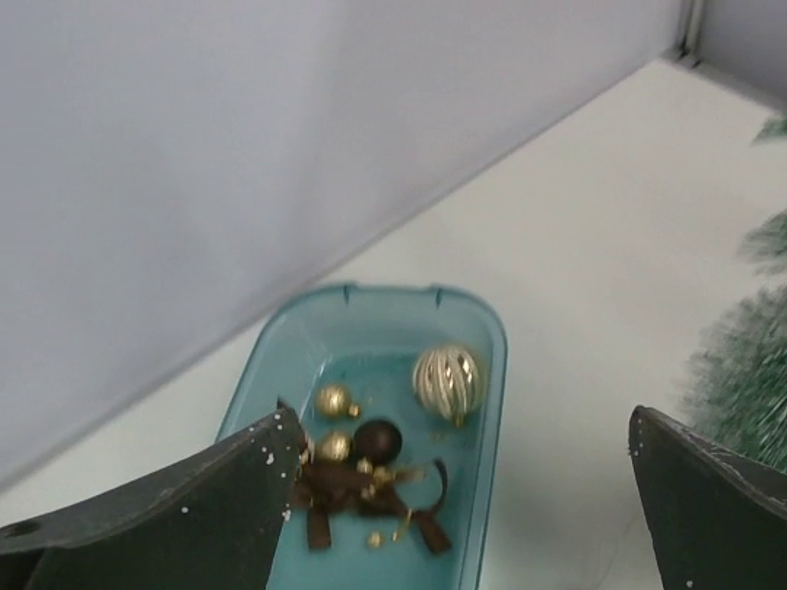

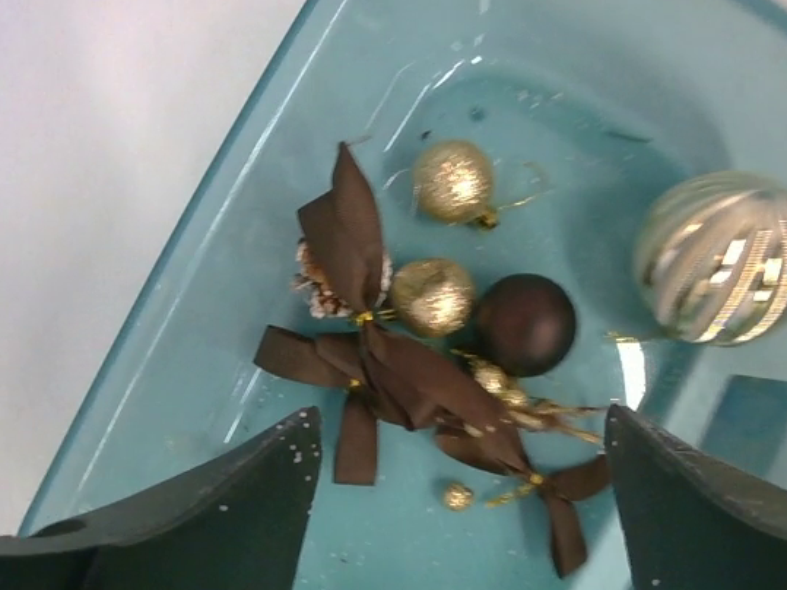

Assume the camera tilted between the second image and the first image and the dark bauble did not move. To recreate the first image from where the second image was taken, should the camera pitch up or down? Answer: up
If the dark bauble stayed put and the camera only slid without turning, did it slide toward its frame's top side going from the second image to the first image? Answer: yes
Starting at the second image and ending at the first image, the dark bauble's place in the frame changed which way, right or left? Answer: left
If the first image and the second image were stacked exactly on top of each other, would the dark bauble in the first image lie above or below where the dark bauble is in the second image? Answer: below
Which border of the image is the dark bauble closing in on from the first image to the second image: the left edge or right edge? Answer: right edge
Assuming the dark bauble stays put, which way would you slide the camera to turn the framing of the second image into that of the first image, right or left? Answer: right
